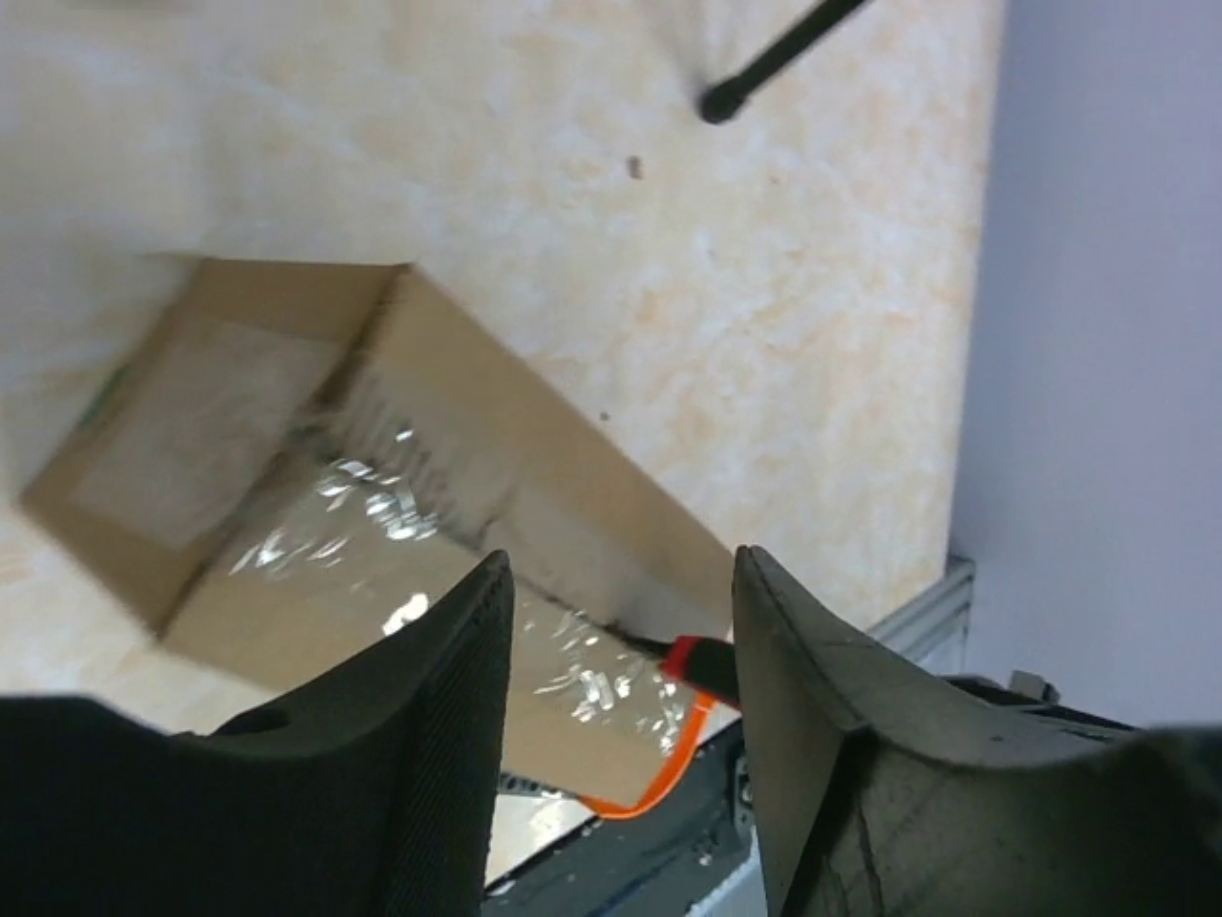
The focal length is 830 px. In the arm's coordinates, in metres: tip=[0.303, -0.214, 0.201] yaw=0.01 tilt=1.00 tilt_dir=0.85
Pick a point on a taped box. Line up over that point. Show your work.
Taped box: pixel (319, 447)
Where the gripper would land: (429, 504)
Gap right in the image ≈ -0.026 m
Gap up in the image ≈ 0.016 m
Image right, in the arm's axes = (cos(yaw), sin(yaw)) = (cos(0.01), sin(0.01)) = (1.000, 0.010)
Image up, in the arm's axes = (-sin(yaw), cos(yaw)) = (-0.010, 1.000)
Move = gap right × image right + gap up × image up = -0.026 × (1.000, 0.010) + 0.016 × (-0.010, 1.000) = (-0.026, 0.016) m
Goal = tip + move = (0.303, -0.214) + (-0.026, 0.016) = (0.277, -0.198) m
Length of the move = √((-0.026)² + 0.016²) = 0.031 m
Lined up before moving (within 0.02 m)? 0.031 ≥ 0.02, so no
